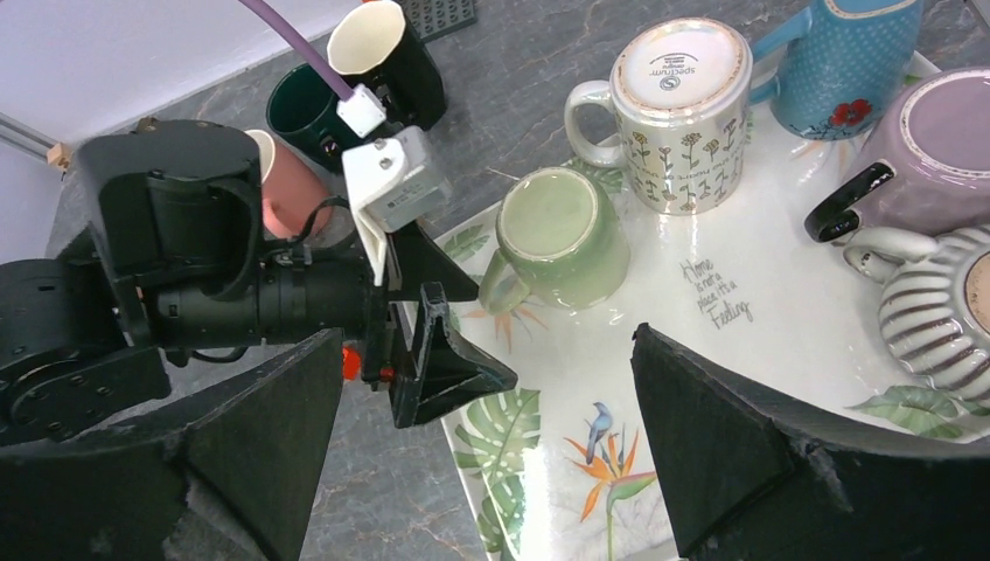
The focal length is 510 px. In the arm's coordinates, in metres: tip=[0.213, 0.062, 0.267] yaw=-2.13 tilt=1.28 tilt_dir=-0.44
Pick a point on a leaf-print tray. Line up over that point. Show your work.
Leaf-print tray: pixel (747, 291)
Going straight down, the gripper lands at: (616, 420)
Error right in the picture ≈ 0.102 m
Error up in the picture ≈ 0.088 m
Picture right, in the arm's axes = (cos(yaw), sin(yaw)) = (cos(-2.13), sin(-2.13)) = (-0.531, -0.848)
Picture up, in the arm's axes = (-sin(yaw), cos(yaw)) = (0.848, -0.531)
Move = error right × picture right + error up × picture up = 0.102 × (-0.531, -0.848) + 0.088 × (0.848, -0.531) = (0.020, -0.133) m
Goal = tip + move = (0.213, 0.062) + (0.020, -0.133) = (0.233, -0.071) m
Distance to move = √(0.020² + (-0.133)²) = 0.134 m
Lined up before the move (within 0.02 m)? 0.134 ≥ 0.02, so no
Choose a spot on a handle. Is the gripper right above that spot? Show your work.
Handle: pixel (592, 94)
Going straight down, the gripper lands at: (616, 420)
Error right in the picture ≈ 0.016 m (measured in the arm's xy plane; from this camera angle, the point appears left of the landing spot)
Error up in the picture ≈ 0.214 m
Picture right, in the arm's axes = (cos(yaw), sin(yaw)) = (cos(-2.13), sin(-2.13)) = (-0.531, -0.848)
Picture up, in the arm's axes = (-sin(yaw), cos(yaw)) = (0.848, -0.531)
Move = error right × picture right + error up × picture up = 0.016 × (-0.531, -0.848) + 0.214 × (0.848, -0.531) = (0.173, -0.127) m
Goal = tip + move = (0.213, 0.062) + (0.173, -0.127) = (0.386, -0.065) m
Distance to move = √(0.173² + (-0.127)²) = 0.215 m
Lined up (within 0.02 m)? 0.215 ≥ 0.02, so no
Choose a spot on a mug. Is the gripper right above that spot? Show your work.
Mug: pixel (675, 90)
Going straight down, the gripper lands at: (616, 420)
Error right in the picture ≈ 0.070 m
Error up in the picture ≈ 0.186 m
Picture right, in the arm's axes = (cos(yaw), sin(yaw)) = (cos(-2.13), sin(-2.13)) = (-0.531, -0.848)
Picture up, in the arm's axes = (-sin(yaw), cos(yaw)) = (0.848, -0.531)
Move = error right × picture right + error up × picture up = 0.070 × (-0.531, -0.848) + 0.186 × (0.848, -0.531) = (0.121, -0.158) m
Goal = tip + move = (0.213, 0.062) + (0.121, -0.158) = (0.334, -0.096) m
Distance to move = √(0.121² + (-0.158)²) = 0.199 m
Lined up (within 0.02 m)? 0.199 ≥ 0.02, so no
